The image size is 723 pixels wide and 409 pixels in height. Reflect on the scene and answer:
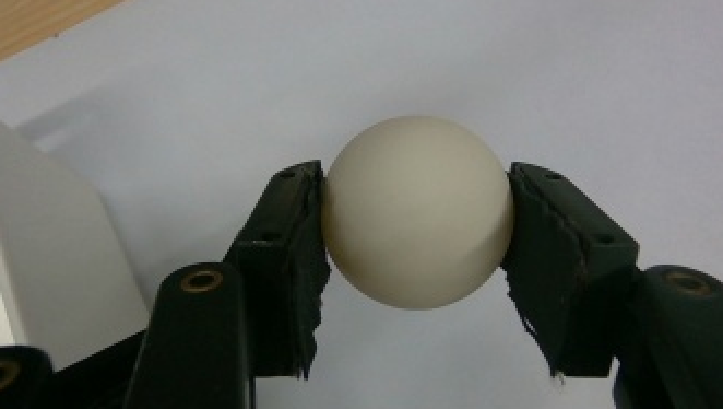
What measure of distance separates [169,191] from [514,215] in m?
0.185

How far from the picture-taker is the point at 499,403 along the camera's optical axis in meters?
0.195

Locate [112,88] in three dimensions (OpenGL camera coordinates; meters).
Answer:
(-0.133, 0.062, -0.253)

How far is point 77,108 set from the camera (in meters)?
0.250

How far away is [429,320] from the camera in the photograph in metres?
0.206

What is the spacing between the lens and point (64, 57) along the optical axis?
0.261m

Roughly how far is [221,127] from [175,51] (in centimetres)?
5.7

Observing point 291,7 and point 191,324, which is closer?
point 191,324

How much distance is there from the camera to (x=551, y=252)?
0.264ft

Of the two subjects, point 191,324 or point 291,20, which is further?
point 291,20

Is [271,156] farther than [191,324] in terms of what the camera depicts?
Yes

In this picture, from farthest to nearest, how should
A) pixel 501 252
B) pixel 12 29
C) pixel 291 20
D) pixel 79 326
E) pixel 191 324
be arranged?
pixel 12 29 → pixel 291 20 → pixel 79 326 → pixel 501 252 → pixel 191 324

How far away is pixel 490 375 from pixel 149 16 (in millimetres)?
258

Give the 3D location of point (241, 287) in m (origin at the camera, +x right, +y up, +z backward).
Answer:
(-0.018, -0.012, -0.071)

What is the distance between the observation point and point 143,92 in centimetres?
25.1

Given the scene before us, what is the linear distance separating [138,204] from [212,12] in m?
0.116

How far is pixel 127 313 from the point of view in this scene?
18.7 centimetres

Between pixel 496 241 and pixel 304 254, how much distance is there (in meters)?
0.037

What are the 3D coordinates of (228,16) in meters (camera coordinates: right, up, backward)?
(-0.075, 0.106, -0.263)

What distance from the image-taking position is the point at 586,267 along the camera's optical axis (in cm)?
7.1

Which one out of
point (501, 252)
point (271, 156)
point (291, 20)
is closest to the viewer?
point (501, 252)

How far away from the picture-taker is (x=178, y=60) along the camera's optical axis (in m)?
0.256

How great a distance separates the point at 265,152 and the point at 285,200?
15.2cm
